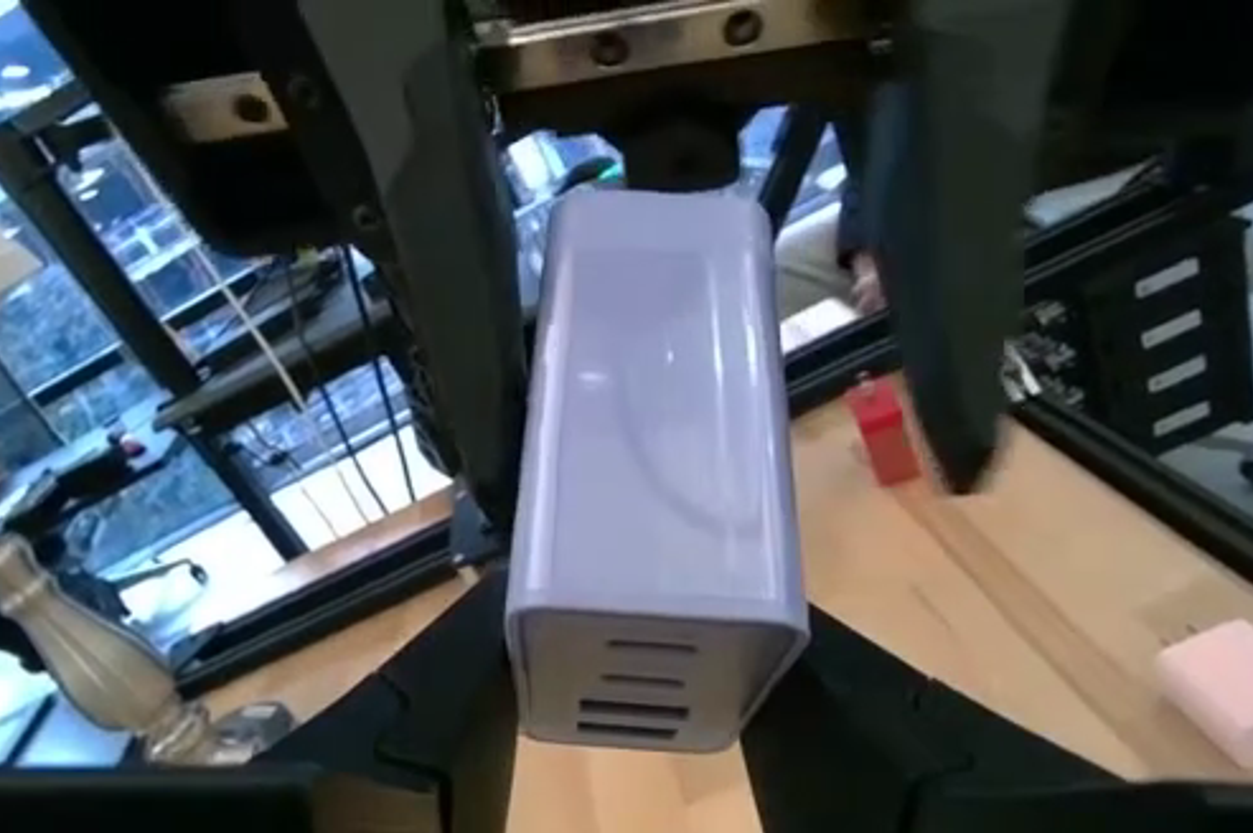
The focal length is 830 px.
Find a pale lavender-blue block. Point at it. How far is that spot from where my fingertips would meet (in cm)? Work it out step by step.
Where the fingertips would meet: pixel (619, 609), depth ≈ 11.0 cm
Pale lavender-blue block: pixel (651, 435), depth ≈ 8.2 cm
Ahead = object depth - fingertip depth = 8.2 - 11.0 = -2.8 cm
Right of the fingertips ≈ 0.1 cm
Down from the fingertips ≈ -2.2 cm
Distance = sqrt(ahead^2 + right^2 + down^2) = sqrt((-2.8)^2 + 0.1^2 + (-2.2)^2) = 3.6 cm
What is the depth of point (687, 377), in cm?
8.6
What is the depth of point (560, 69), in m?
0.130
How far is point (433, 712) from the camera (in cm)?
6.8
